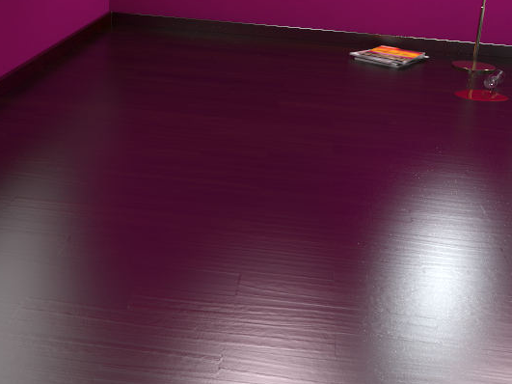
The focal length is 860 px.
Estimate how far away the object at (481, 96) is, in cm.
346.1
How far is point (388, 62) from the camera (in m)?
4.037
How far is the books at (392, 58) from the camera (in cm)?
404.0
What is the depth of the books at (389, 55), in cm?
403.2
